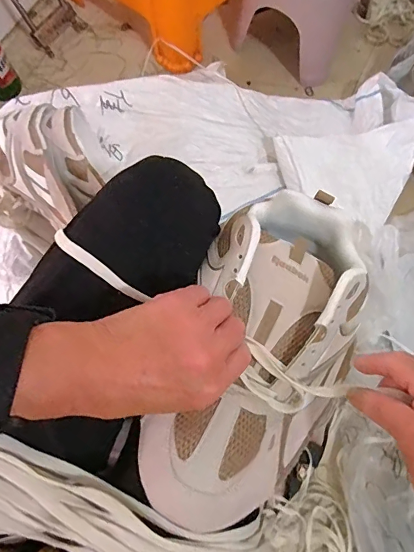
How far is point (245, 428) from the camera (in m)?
0.295
